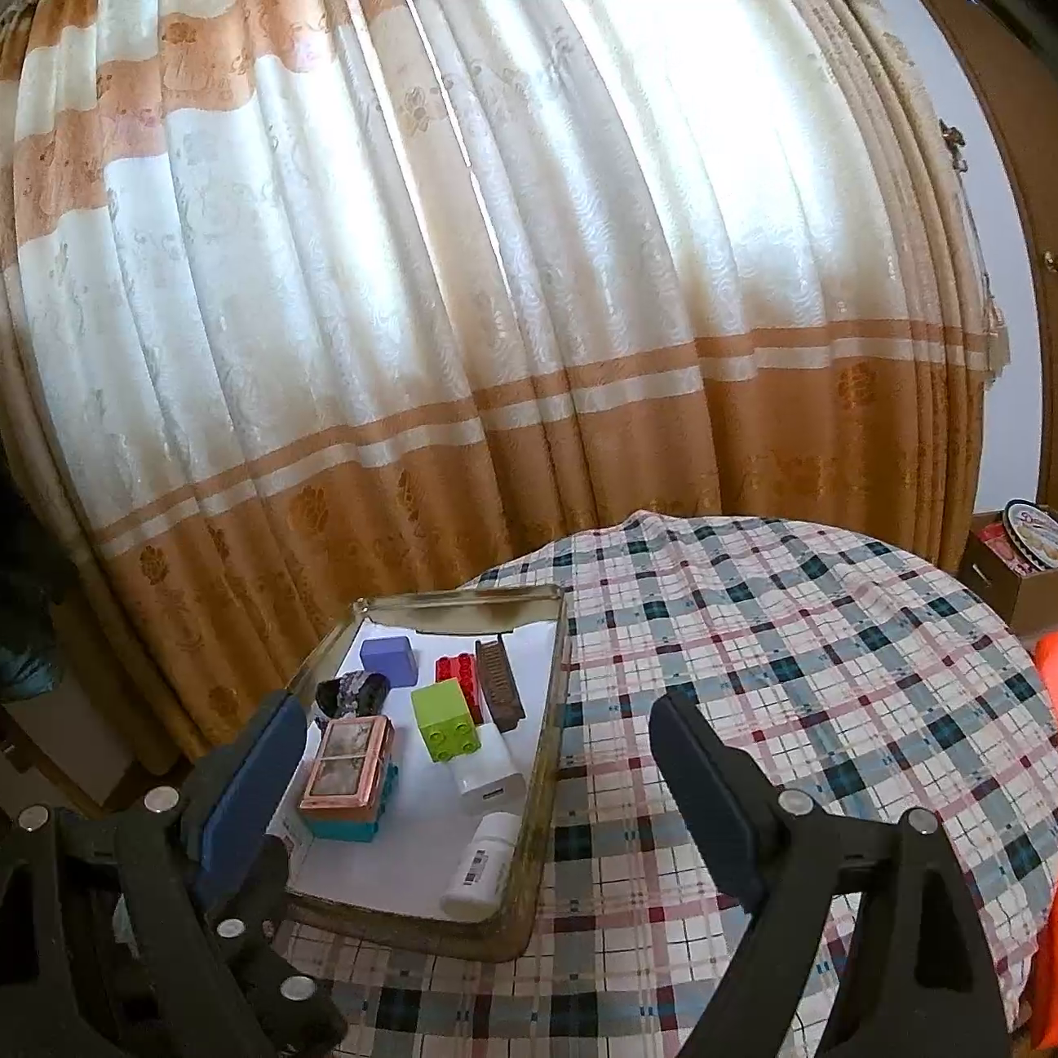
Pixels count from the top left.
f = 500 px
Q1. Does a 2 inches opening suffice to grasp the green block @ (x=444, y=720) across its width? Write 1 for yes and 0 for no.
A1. 1

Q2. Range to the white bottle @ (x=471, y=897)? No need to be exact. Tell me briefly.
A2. 7 inches or so.

